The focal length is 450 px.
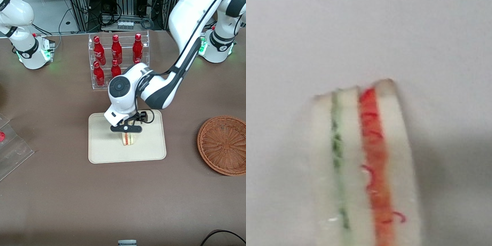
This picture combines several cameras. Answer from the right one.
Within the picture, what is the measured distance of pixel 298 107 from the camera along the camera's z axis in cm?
26.2

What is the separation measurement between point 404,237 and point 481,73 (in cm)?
11.2

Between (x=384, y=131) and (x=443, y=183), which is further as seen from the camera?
(x=443, y=183)

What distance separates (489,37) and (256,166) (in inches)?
6.01

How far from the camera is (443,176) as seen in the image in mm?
267

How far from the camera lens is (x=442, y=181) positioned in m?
0.267

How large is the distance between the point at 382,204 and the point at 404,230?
0.016 m

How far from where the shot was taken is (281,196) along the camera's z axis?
0.269m

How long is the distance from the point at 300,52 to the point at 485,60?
4.09 inches

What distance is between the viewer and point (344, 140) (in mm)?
226

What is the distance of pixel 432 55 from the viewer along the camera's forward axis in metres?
0.259

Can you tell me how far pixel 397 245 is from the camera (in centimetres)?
19.0

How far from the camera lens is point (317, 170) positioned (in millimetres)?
218

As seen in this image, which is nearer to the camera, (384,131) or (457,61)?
(384,131)

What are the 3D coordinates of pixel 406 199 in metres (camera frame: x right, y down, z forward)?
(0.017, 0.035, 0.201)

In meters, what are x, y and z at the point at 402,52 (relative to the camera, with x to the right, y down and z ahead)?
(0.018, -0.039, 0.258)

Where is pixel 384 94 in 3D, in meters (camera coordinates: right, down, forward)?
(0.008, -0.015, 0.250)

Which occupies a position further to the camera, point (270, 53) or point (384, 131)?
point (270, 53)

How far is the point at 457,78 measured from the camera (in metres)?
0.260

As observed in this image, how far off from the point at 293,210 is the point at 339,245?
8.4 cm

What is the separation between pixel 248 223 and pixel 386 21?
0.147 m
